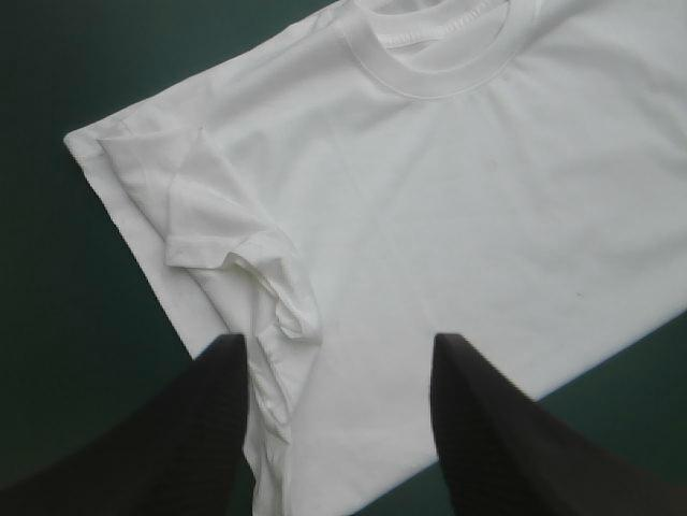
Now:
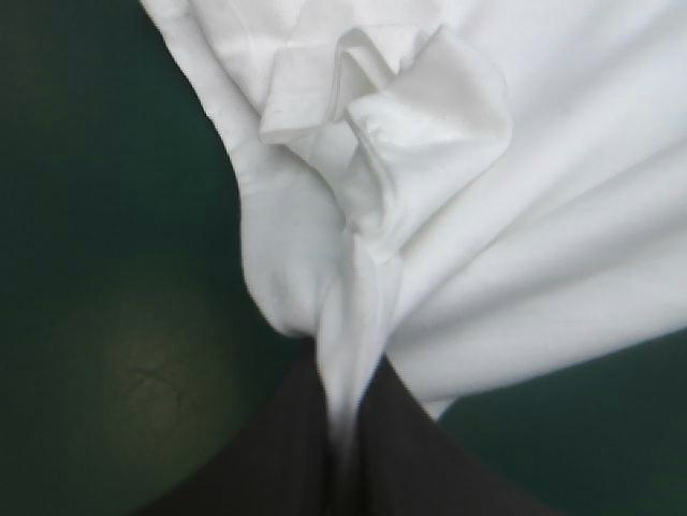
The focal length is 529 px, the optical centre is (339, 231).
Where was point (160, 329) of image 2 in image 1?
out of view
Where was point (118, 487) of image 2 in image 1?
out of view
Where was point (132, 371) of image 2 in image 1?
out of view
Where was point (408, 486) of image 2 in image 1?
on the gripper
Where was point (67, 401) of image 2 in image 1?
out of view
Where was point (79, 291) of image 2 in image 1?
out of view
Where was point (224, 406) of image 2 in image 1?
out of view
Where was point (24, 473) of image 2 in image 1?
out of view
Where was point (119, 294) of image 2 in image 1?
out of view
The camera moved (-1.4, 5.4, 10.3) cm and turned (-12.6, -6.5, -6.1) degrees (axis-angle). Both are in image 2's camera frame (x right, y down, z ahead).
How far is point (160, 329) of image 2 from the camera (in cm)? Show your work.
Same point in image 1: out of view, so can't triangulate
Depth by eye ≈ 26.0 cm
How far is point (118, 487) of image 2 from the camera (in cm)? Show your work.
Same point in image 1: out of view, so can't triangulate
Depth by eye ≈ 25.8 cm
